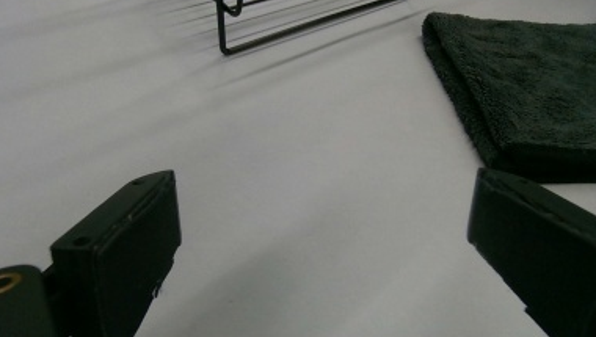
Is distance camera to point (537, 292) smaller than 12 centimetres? Yep
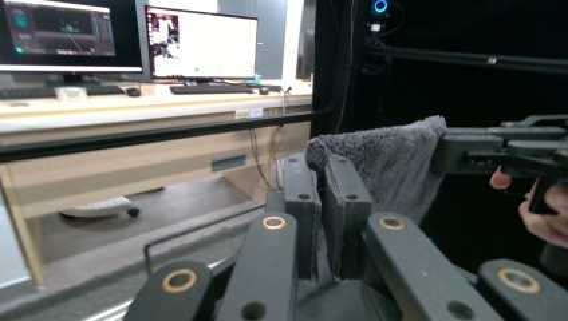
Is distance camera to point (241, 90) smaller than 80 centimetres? Nope
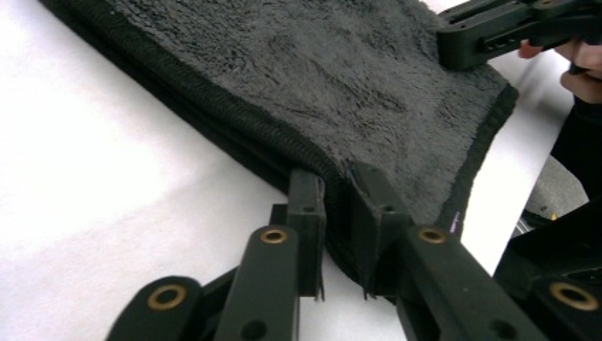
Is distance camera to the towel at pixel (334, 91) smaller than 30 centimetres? Yep
